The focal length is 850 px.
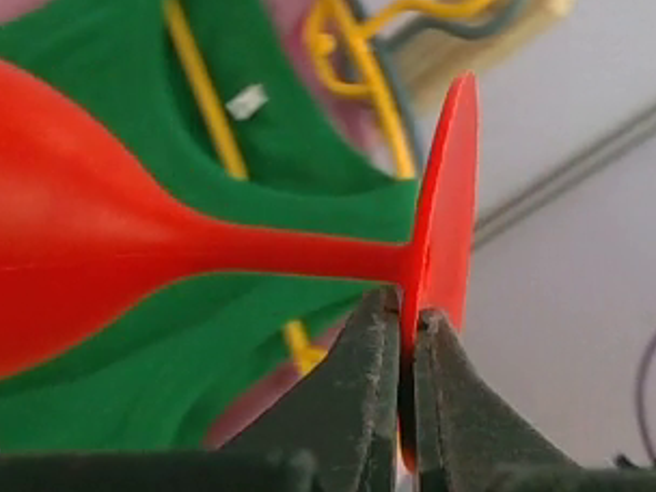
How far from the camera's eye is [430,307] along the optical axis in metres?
0.141

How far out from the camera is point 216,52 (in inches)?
18.23

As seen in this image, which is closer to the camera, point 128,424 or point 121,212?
point 121,212

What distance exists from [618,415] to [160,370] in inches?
27.09

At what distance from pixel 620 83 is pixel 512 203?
211mm

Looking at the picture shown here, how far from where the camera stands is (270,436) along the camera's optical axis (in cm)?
8.7

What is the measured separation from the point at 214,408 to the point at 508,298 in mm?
689

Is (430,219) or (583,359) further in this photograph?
(583,359)

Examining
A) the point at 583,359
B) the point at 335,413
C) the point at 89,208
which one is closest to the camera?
the point at 335,413

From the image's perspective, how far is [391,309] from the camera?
0.137 m

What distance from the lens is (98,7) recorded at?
1.603ft

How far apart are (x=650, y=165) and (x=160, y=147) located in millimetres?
710

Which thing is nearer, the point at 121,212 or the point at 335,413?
the point at 335,413

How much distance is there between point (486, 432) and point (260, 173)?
1.153 ft

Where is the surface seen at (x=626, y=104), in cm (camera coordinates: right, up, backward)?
(35.5, 16.8, -96.7)

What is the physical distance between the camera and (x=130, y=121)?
1.521 feet

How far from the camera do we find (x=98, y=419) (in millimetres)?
425

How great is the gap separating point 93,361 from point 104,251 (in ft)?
0.955

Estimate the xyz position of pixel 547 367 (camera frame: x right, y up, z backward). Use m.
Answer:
(0.266, -0.148, -1.010)

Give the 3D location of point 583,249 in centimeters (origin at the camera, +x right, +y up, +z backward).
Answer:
(31.3, -0.4, -100.9)

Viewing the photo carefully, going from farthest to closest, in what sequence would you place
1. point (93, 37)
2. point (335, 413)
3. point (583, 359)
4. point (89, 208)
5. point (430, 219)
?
point (583, 359), point (93, 37), point (89, 208), point (430, 219), point (335, 413)

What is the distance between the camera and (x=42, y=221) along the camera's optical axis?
15.7 centimetres

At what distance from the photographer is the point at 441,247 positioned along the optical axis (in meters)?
0.153
